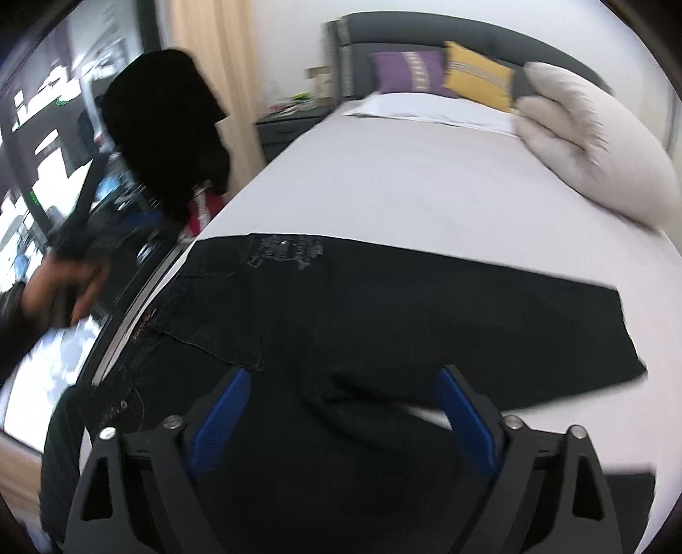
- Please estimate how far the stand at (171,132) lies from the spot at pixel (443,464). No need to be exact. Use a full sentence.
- The direct distance between the stand at (171,132) and the spot at pixel (443,464) works out to 1317 millimeters.
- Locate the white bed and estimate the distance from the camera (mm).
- (427,188), 506 millimeters
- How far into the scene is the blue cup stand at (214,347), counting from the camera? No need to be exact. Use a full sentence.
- I don't see the blue cup stand anywhere in the frame.
